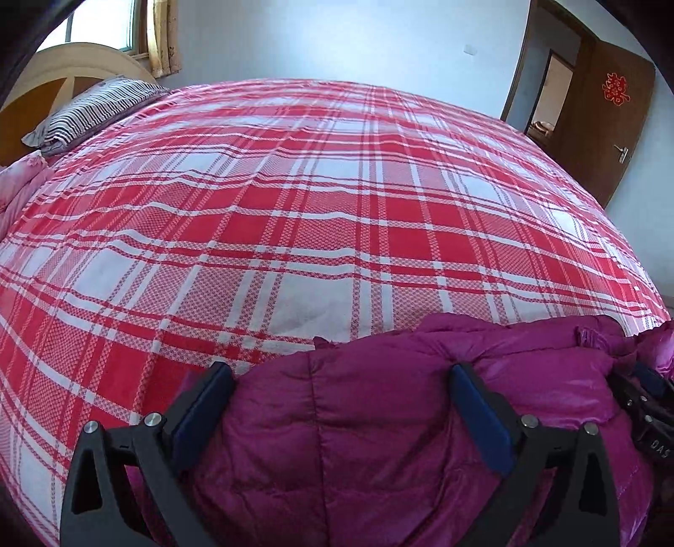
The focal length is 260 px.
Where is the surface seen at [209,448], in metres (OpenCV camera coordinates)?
(-0.052, 0.064, 0.079)

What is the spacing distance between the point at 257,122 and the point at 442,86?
6.194ft

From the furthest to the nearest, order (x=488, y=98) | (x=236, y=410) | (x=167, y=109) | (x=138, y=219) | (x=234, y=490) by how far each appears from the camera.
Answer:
(x=488, y=98)
(x=167, y=109)
(x=138, y=219)
(x=236, y=410)
(x=234, y=490)

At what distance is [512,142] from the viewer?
0.54 meters

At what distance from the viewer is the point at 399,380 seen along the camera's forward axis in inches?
4.09

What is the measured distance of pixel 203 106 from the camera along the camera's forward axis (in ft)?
1.48

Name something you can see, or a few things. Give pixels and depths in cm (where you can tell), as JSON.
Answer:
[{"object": "bed", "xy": [295, 202], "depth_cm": 20.7}, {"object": "striped pillow", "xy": [93, 110]}, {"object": "purple coat", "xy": [379, 421], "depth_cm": 9.3}]

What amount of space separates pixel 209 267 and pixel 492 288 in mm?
195

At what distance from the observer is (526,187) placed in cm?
32.1

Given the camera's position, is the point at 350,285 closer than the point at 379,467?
No

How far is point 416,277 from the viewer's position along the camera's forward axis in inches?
6.44

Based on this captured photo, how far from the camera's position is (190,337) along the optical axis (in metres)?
0.12

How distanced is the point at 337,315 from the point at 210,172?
8.54 inches

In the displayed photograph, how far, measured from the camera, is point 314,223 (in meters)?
0.19

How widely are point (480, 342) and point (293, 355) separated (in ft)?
0.30

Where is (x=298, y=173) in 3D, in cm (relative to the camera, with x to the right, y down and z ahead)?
(-4.2, -11.7, 24.1)

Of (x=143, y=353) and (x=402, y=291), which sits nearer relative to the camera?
(x=143, y=353)

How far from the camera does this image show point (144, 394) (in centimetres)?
9.5
